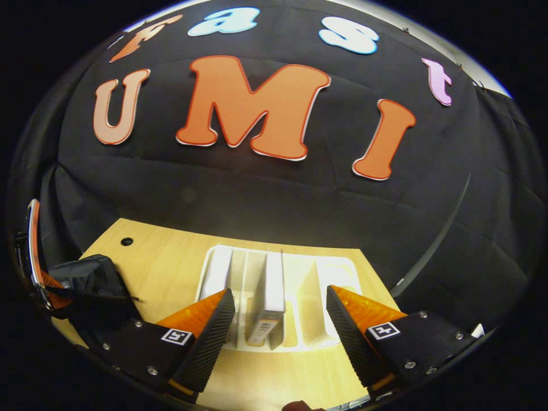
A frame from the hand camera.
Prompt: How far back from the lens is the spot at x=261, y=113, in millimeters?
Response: Close to 394 millimeters.

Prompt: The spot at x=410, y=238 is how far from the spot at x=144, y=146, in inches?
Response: roughly 45.3 inches

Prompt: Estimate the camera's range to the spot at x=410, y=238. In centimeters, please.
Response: About 69.8 centimeters.

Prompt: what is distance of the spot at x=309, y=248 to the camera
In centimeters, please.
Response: 69.8 centimeters, roughly.

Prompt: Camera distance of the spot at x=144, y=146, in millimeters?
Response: Estimated at 424 millimeters.

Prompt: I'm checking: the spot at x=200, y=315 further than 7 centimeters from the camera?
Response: Yes.

